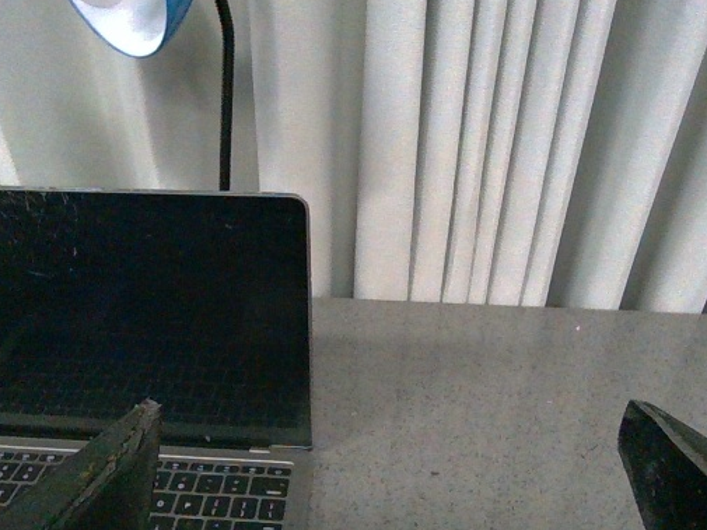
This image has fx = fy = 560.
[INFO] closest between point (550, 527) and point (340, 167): point (550, 527)
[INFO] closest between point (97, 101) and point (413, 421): point (413, 421)
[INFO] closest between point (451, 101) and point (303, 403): point (303, 403)
